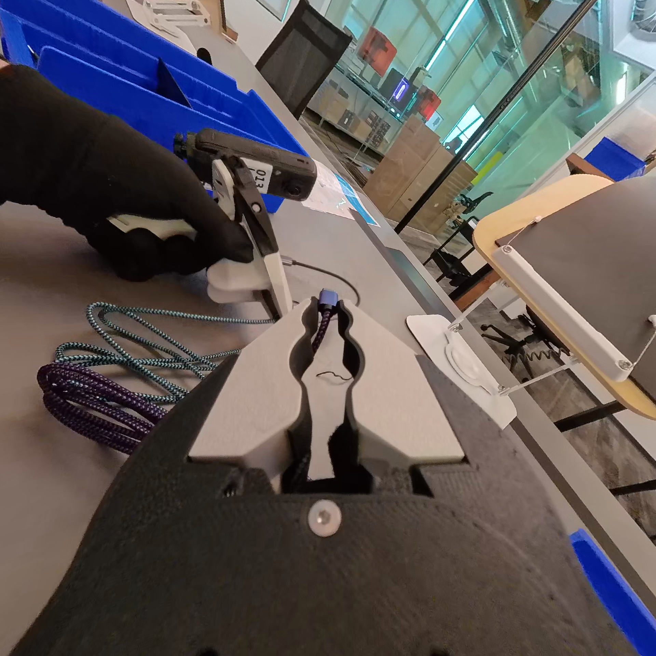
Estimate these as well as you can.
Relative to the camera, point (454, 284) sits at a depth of 2.111m.
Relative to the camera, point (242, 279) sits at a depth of 0.227m.
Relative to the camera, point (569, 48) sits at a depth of 3.303m.
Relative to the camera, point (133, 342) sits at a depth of 0.211m.
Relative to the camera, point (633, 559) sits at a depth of 0.409m.
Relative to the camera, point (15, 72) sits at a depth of 0.162m.
